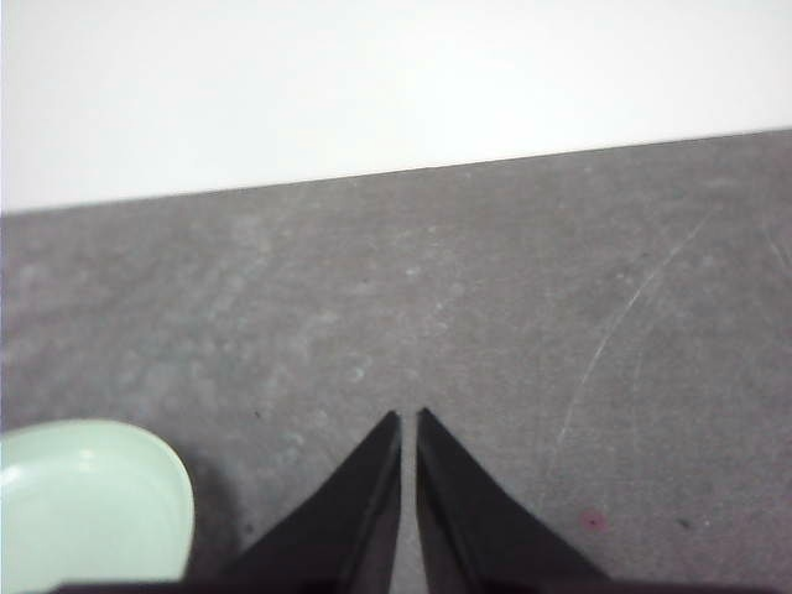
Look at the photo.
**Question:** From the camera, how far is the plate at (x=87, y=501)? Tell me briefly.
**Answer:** 29.5 centimeters from the camera.

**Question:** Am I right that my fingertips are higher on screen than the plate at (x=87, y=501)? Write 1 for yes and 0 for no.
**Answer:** 1.

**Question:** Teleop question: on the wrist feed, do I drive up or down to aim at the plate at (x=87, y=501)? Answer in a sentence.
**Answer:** Move the hand down.

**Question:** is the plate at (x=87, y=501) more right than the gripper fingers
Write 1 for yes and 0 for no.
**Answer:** 0

